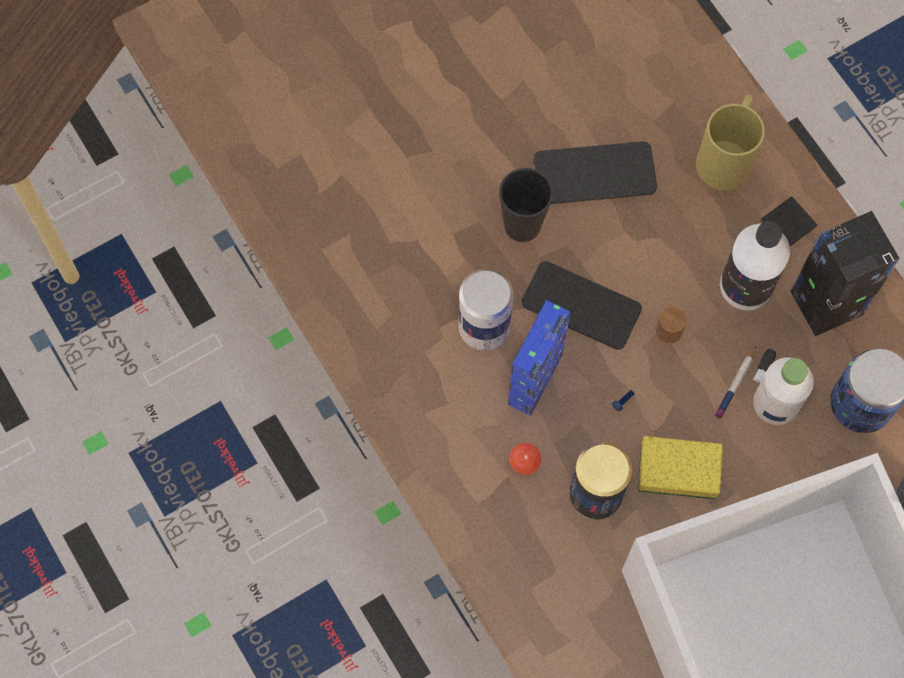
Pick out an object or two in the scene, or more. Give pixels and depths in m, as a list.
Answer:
- can [485,309]: 2.179 m
- mug [731,138]: 2.375 m

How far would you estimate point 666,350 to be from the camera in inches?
90.22

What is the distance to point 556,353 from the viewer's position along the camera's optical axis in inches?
86.76

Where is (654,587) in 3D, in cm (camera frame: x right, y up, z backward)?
(22.8, -28.0, -202.2)

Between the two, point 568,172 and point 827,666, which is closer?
point 827,666

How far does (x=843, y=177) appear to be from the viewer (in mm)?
3242

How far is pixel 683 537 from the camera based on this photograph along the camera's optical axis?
81.81 inches

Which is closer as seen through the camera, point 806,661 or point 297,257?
point 806,661

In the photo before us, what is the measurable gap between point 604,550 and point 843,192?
1.265 m

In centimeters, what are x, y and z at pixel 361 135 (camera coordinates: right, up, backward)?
(-12.0, 27.1, -239.1)

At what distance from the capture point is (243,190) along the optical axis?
2364 mm

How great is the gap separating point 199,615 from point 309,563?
20.0cm

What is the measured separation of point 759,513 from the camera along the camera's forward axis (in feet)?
6.916

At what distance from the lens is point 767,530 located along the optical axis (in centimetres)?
221.1

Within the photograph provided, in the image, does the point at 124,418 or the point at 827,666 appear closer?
the point at 827,666

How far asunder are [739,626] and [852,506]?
0.666 ft

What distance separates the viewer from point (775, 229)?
7.078 ft

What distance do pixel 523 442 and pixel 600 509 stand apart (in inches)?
5.17
